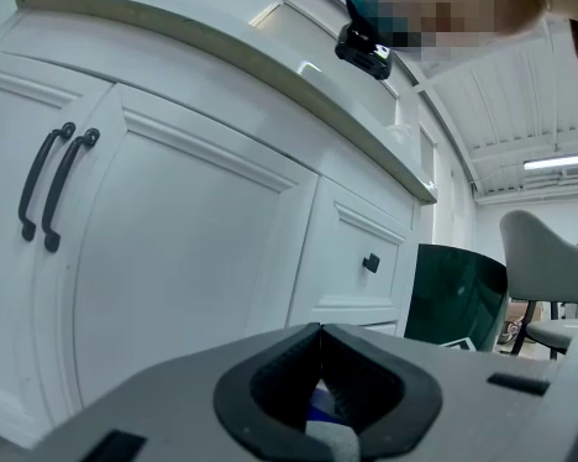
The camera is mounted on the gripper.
Less than 50 centimetres from the camera: is that where pixel [299, 213] is? True or false?
true
Which of these is closer to the viewer: pixel [190, 334] or pixel [408, 334]?
pixel [190, 334]
Could you estimate how far pixel [299, 278] is from the camera in cm? No need to be exact. Say it as you would aloud.
twenty-five centimetres
Does the camera see pixel [330, 158] at a greater distance than pixel [199, 208]? True or false?
true
So how far away from us is pixel [251, 197] in this picture in cm? No need to be exact. Say it as you would aloud.
twenty-three centimetres
Now find how far pixel [199, 208] is from pixel [330, 158]. I need it in cm. No need to be exact. Say it as you would aloud.
twenty-one centimetres
Length of the straight line joining pixel [299, 278] and pixel [299, 213] in cm? No need to be exact. Say it as you would aloud.
nine centimetres
